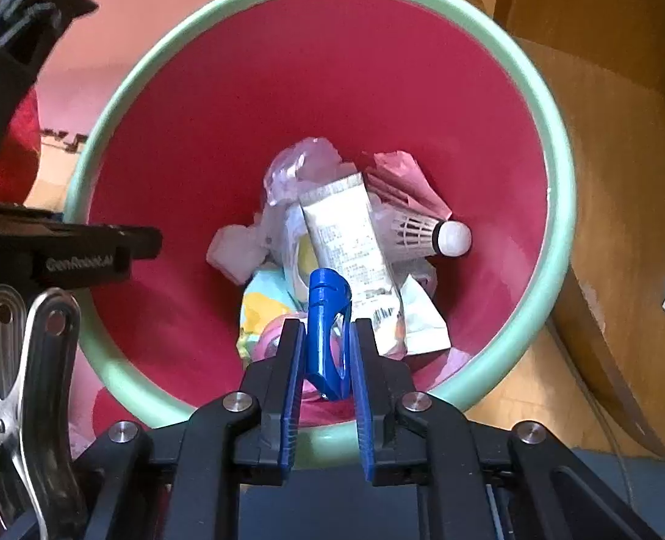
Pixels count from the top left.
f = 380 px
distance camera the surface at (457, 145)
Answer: roughly 0.233 metres
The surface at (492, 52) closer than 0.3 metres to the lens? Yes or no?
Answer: yes
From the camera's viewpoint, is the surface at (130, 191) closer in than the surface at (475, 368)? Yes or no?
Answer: no
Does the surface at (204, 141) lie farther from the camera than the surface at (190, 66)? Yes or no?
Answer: yes
